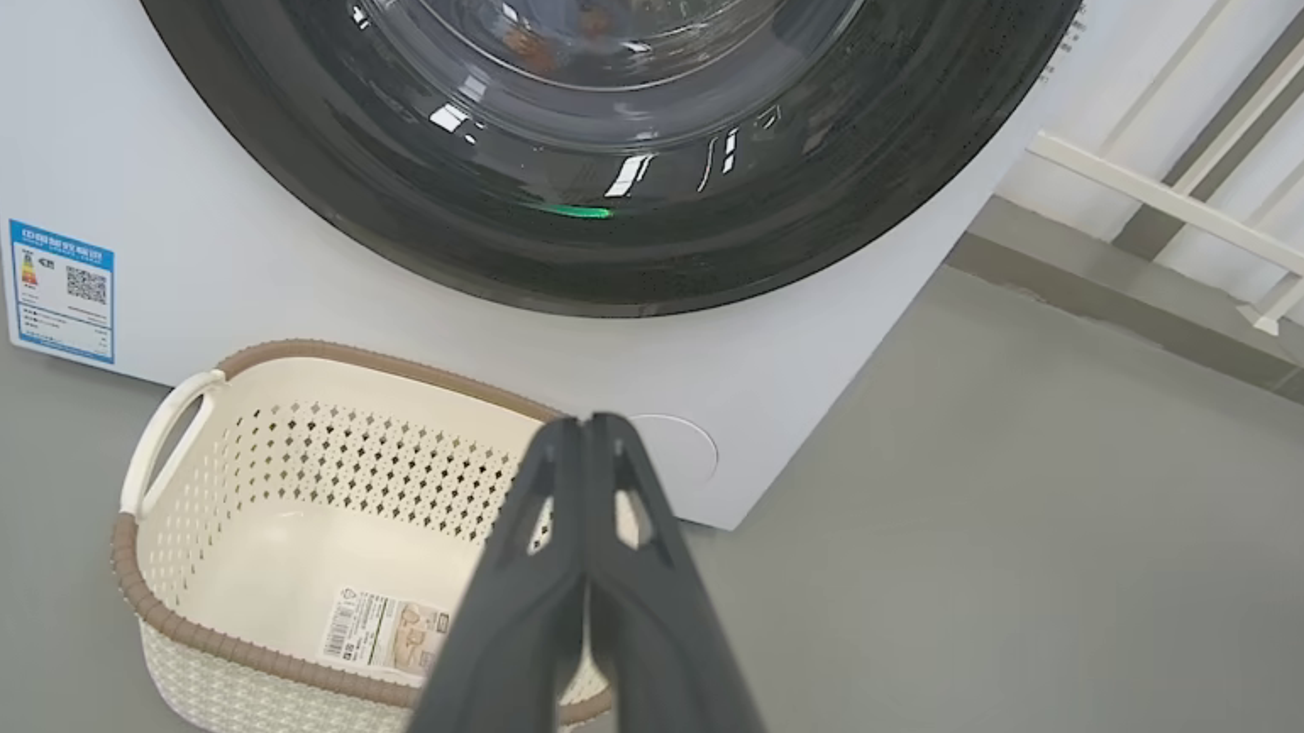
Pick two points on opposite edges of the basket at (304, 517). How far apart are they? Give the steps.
Actual span ~ 22.4 cm
Edge pixels: (203, 727), (382, 358)
Span in the image = sqrt((382 - 203)**2 + (727 - 358)**2) = 410 px
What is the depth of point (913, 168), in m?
0.429
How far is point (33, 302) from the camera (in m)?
0.542
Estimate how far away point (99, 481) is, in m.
0.533
